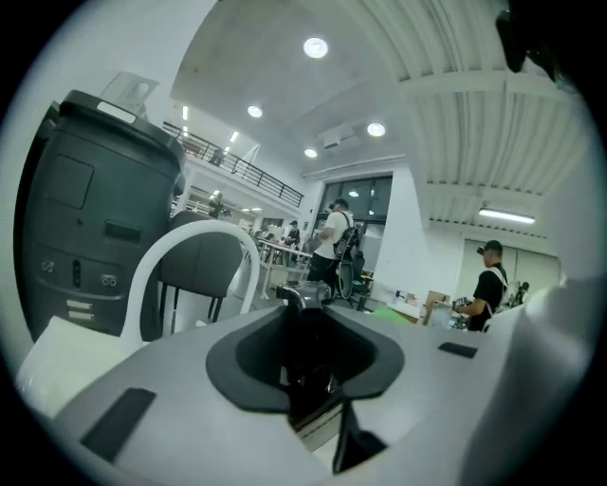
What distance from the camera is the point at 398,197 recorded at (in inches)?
159.80

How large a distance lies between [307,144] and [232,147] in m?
2.992

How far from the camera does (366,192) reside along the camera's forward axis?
5.214 metres

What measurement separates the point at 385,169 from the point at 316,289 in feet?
19.482

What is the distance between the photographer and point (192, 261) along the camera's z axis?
579 millimetres

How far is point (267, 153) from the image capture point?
5.654m

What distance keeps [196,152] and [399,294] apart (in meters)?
6.667

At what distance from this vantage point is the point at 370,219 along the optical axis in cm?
489.8

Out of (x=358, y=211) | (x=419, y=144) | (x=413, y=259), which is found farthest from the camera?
(x=358, y=211)

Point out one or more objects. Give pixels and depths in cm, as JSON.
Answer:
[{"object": "dispenser", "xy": [305, 357], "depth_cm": 8.5}]

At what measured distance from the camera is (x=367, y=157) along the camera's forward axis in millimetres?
4730

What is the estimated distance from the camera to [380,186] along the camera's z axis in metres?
4.828

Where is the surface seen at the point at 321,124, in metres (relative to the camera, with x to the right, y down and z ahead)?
(0.711, -3.884, 4.111)

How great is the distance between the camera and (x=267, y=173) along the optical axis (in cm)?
586.6

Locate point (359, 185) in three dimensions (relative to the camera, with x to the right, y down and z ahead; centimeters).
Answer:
(242.9, -217.4, 547.0)

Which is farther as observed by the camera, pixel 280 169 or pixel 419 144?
pixel 280 169

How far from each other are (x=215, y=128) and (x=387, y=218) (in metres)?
6.871

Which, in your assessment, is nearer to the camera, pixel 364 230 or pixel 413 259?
pixel 413 259
